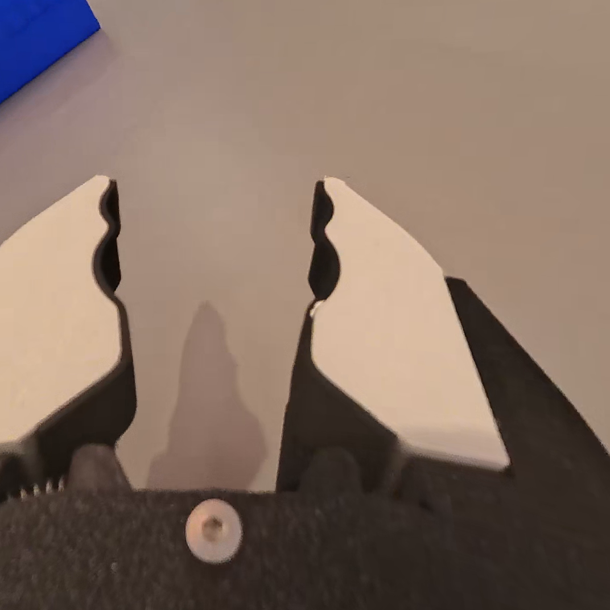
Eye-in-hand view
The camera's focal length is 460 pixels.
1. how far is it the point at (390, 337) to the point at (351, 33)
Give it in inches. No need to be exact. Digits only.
12
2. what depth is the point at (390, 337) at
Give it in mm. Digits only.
84
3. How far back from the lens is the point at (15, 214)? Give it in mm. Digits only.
318
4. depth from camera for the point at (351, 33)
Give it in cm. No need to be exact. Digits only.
30
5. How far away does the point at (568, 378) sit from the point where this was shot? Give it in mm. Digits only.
176
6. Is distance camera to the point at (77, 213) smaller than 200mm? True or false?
True.
